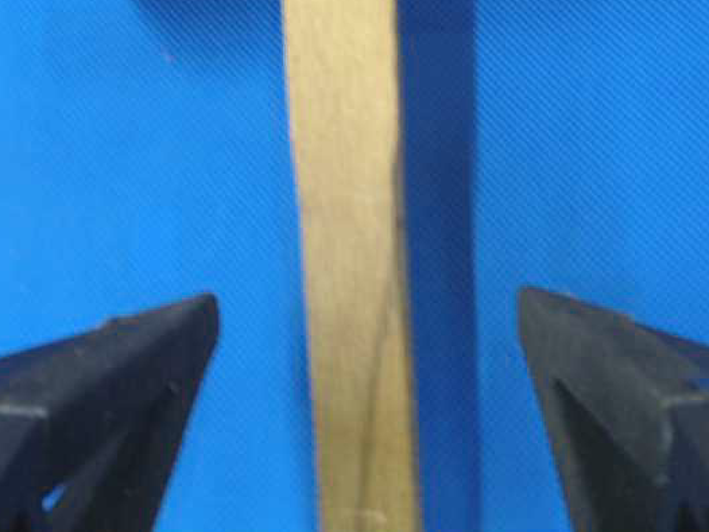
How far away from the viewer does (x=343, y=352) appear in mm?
163

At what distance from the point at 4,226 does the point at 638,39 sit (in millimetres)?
139

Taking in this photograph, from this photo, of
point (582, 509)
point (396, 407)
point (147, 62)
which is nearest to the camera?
point (582, 509)

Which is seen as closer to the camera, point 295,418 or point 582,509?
point 582,509

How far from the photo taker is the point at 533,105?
17.9cm

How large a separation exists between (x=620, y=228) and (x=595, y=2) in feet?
0.159

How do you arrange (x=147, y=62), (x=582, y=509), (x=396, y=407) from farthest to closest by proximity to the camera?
(x=147, y=62) > (x=396, y=407) > (x=582, y=509)

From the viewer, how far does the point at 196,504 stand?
0.177 metres

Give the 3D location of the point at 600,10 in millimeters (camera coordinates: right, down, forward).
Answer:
(51, -53, 180)

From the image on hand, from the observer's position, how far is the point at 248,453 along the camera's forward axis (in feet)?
0.571

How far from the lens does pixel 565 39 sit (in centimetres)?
18.0

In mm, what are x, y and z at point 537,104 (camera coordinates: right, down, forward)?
(37, -33, 179)

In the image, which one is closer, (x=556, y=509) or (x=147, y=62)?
(x=556, y=509)

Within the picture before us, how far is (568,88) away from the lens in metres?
0.178

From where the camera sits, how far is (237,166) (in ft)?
0.601

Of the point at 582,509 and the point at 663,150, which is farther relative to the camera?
the point at 663,150

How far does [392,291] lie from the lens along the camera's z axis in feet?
0.484

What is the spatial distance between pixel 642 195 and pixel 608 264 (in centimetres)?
1.5

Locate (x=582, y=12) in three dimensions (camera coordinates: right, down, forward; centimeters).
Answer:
(4.7, -5.3, 18.1)

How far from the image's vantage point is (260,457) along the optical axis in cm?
17.4

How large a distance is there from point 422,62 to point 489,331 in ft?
0.189

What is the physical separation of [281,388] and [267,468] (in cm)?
1.6

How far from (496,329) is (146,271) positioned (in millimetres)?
73
